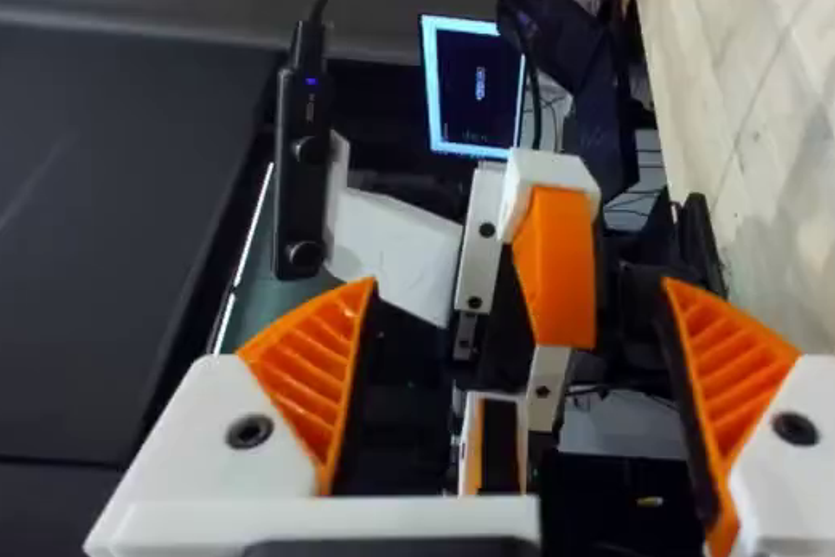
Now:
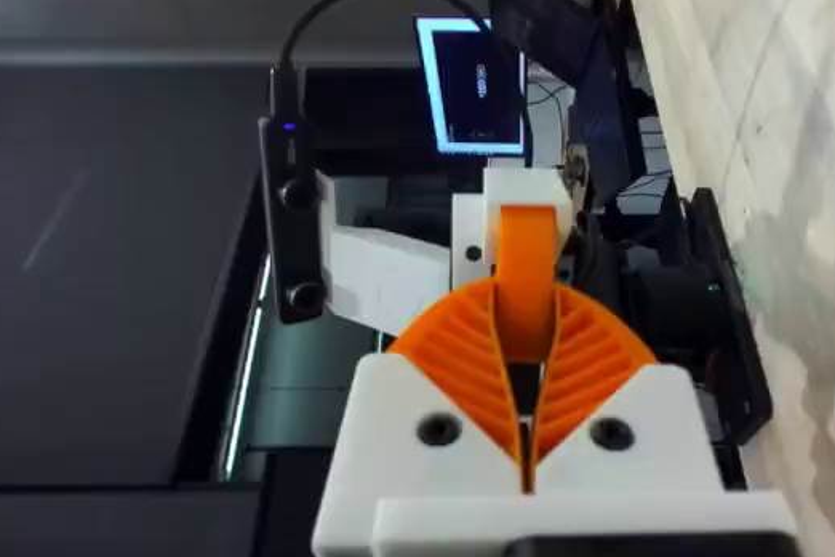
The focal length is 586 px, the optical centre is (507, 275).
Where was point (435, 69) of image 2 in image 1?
[436, 67]
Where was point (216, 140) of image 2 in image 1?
[207, 117]
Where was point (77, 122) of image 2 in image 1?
[64, 86]
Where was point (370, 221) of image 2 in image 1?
[378, 189]
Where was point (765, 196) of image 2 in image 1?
[758, 202]
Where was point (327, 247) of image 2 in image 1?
[333, 207]
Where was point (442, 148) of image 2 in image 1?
[434, 146]
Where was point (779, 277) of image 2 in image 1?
[766, 281]
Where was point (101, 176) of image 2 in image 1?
[84, 143]
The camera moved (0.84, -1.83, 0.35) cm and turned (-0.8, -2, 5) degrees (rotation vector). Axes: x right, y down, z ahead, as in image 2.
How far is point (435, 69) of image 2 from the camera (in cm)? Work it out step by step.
Match in image 1: (436, 67)
Lens distortion: small
Without the rotation = (436, 67) rotated by (0.8, 2, -5) degrees = (438, 65)
Shift in y = 65 - 69 = -4 px, too small to triangulate
Depth ≈ 219.8 cm
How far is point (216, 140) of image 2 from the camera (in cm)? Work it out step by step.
Match in image 1: (207, 117)
Lens distortion: small
Without the rotation = (207, 117) rotated by (0.8, 2, -5) degrees = (219, 137)
Shift in x = 219 - 216 = 3 px, too small to triangulate
Depth ≈ 309.4 cm
